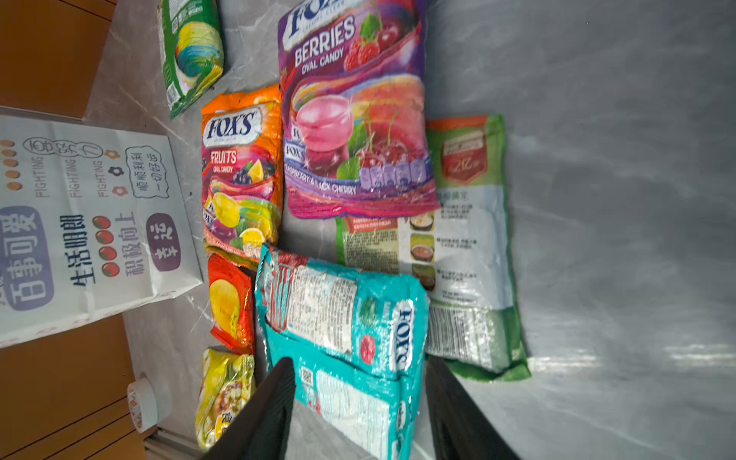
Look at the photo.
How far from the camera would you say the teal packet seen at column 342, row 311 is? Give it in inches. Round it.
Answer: The camera is separated from the teal packet seen at column 342, row 311 by 7 inches.
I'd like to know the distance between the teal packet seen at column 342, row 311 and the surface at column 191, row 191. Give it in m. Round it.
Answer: The segment joining the teal packet seen at column 342, row 311 and the surface at column 191, row 191 has a length of 0.29 meters.
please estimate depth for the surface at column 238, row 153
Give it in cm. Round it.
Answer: In camera coordinates, the surface at column 238, row 153 has a depth of 23 centimeters.
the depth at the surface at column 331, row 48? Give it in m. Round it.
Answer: The surface at column 331, row 48 sits 0.16 meters from the camera.
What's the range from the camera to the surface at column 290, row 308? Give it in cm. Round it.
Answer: The camera is separated from the surface at column 290, row 308 by 20 centimeters.
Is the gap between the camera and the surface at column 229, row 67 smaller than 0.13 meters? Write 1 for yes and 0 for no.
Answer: 0
